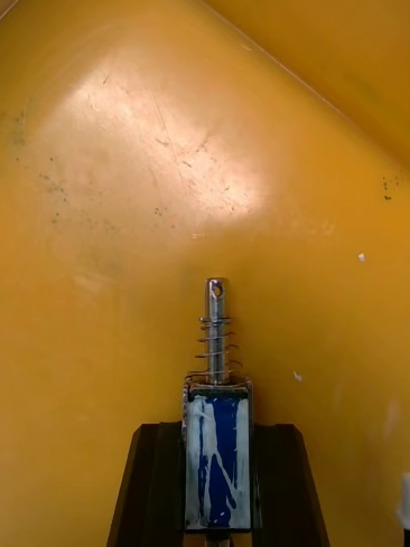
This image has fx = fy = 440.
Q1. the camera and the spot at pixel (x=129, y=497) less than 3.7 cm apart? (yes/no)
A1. no

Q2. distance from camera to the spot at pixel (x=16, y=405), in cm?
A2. 11.2 cm, roughly.

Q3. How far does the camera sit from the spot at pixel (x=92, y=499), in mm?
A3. The camera is 111 mm from the spot at pixel (x=92, y=499).

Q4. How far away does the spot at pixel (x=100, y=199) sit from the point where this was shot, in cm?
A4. It's 11.3 cm away.

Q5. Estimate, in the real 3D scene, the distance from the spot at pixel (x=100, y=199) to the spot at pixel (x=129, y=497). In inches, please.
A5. About 2.6 in.

